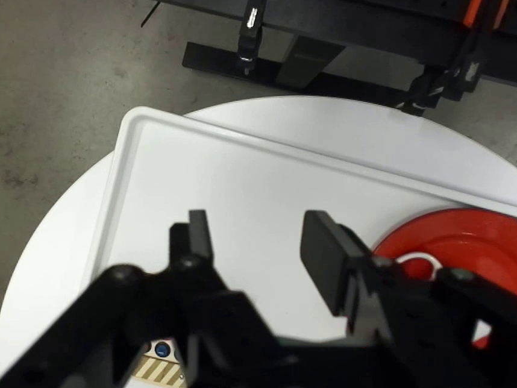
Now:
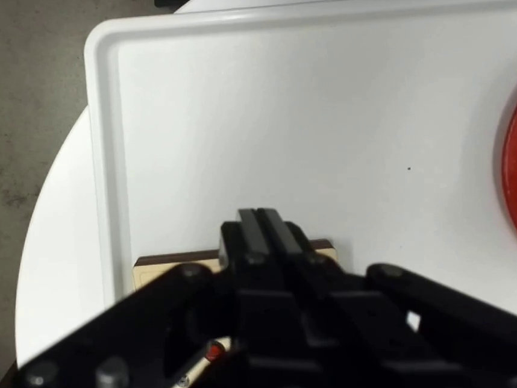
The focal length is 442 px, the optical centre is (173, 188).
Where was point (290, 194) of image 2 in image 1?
[225, 254]
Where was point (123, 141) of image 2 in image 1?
[128, 185]
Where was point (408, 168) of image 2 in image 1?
hidden
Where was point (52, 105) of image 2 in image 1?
[72, 112]
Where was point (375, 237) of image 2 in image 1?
[270, 298]
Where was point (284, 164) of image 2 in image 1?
[227, 234]
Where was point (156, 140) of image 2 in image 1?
[150, 191]
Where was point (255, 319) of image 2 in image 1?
on the gripper
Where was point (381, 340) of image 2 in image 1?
on the gripper
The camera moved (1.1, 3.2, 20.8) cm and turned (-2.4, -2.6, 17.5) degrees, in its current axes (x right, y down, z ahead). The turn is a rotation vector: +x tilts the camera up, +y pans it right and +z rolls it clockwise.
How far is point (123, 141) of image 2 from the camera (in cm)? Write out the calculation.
Same point in image 1: (128, 185)
Lens distortion: small
Corrected for the turn = (128, 185) rotated by (2.4, 2.6, -17.5) degrees = (146, 177)
Parallax in y = 177 - 141 = 36 px
Pixels from centre = 177 - 188 = -11 px
Depth = (focal length × move down - pixels from centre × move ahead) / parallax = (442 × 3.2 - (-11) × 20.8) / 36 = (1414.4 - (-228.8)) / 36 = 1643.2 / 36 = 45.6 cm
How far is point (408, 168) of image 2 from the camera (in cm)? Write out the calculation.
Same point in image 1: hidden, so can't triangulate
Depth by eye ≈ 40.6 cm
